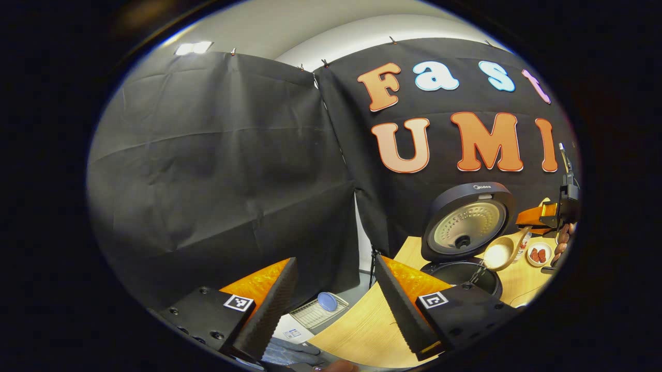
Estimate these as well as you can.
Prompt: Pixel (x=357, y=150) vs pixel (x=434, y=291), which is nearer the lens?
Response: Pixel (x=434, y=291).

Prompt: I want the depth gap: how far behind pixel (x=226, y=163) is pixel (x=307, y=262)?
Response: 319 millimetres.

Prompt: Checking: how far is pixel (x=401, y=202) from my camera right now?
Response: 926 millimetres.

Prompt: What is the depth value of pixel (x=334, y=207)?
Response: 958 millimetres.

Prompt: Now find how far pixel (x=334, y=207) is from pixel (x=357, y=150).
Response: 444 millimetres.

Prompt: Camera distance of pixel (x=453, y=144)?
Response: 594 millimetres.

